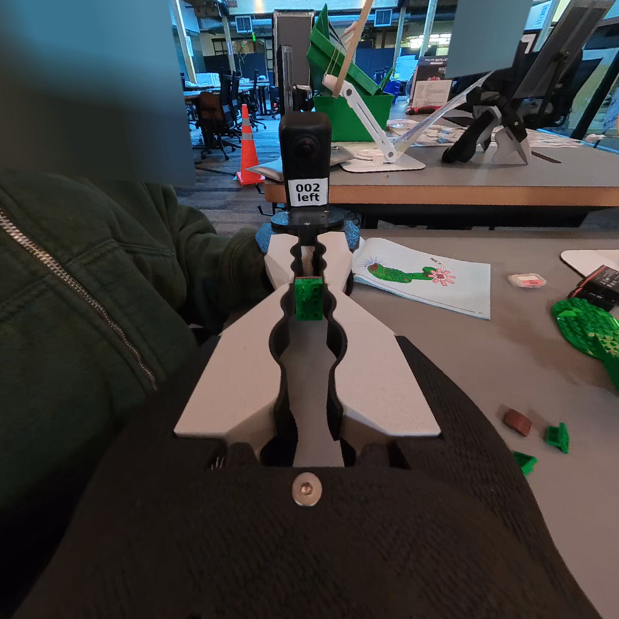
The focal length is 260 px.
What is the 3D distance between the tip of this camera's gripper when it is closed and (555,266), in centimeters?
43.8

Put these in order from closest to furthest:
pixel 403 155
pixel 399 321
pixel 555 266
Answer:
pixel 399 321, pixel 555 266, pixel 403 155

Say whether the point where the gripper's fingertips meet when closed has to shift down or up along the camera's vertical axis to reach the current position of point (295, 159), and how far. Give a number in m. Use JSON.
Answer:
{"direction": "up", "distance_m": 0.122}

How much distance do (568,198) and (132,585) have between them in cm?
65.0

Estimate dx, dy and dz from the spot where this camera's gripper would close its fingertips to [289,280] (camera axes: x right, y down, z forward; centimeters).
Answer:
(-1.2, -0.5, 1.5)

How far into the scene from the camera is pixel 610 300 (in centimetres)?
31.1

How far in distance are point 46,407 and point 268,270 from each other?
0.512 ft

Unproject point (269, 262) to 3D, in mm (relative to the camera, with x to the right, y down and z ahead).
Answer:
(-29, -35, 192)

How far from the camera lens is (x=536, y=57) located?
1.075 metres

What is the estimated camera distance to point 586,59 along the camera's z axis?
294.6cm

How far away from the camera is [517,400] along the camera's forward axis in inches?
9.23

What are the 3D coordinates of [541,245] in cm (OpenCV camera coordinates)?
(38.7, -10.6, 43.4)

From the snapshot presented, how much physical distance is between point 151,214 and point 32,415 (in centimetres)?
20.2

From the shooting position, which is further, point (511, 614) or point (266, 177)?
point (266, 177)

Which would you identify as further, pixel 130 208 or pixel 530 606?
pixel 130 208

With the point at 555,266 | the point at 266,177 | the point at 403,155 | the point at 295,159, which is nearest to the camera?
the point at 295,159

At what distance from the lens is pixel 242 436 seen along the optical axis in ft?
0.214

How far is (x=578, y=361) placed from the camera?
0.864ft

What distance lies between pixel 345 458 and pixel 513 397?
0.541 feet

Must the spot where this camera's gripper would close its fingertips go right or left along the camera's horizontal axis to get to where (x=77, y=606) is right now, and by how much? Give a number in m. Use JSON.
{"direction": "left", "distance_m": 0.033}

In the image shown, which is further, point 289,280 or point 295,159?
point 295,159

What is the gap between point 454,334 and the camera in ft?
0.967

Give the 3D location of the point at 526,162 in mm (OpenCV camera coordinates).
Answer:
(439, -297, 525)

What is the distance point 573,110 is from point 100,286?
5476mm

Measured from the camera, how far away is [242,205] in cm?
247.1

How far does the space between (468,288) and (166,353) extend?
1.218 ft

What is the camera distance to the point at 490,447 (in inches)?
2.39
